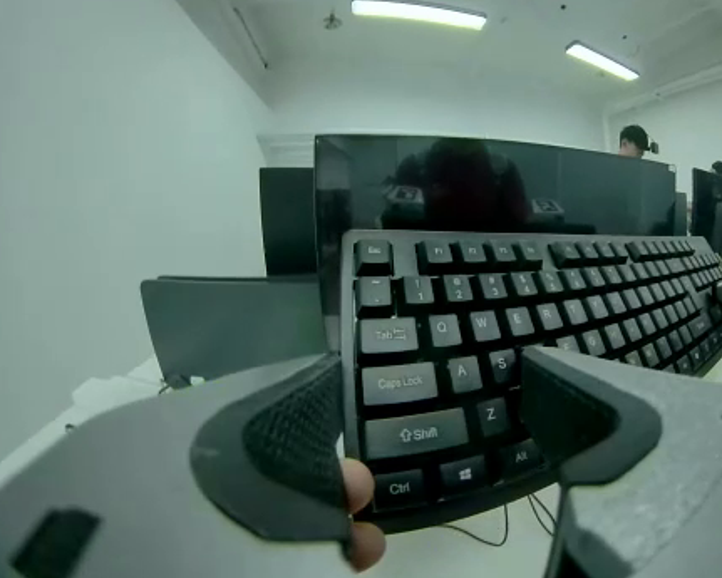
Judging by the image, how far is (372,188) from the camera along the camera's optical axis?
0.920ft

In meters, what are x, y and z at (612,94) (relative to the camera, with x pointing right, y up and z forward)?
(3.849, 2.964, 1.921)

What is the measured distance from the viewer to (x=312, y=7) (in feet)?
5.725

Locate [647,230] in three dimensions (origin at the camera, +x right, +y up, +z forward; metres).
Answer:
(0.457, 0.070, 0.238)

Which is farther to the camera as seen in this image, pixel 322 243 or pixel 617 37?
pixel 617 37

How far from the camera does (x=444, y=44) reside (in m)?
2.050

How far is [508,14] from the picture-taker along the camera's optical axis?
52.95 inches

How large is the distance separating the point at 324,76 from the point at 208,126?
1874 mm

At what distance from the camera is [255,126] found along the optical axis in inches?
101.24

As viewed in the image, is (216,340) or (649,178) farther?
(216,340)

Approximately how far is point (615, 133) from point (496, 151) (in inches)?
185.81

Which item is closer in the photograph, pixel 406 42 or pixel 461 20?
pixel 461 20

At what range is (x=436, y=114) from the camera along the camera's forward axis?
2.679m

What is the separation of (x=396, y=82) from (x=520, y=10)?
5.802 ft

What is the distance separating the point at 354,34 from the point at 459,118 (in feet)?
5.706

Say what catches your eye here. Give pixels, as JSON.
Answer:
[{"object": "keyboard", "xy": [516, 305]}]

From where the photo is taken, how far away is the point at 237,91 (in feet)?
6.622

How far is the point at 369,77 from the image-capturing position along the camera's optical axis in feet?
8.535
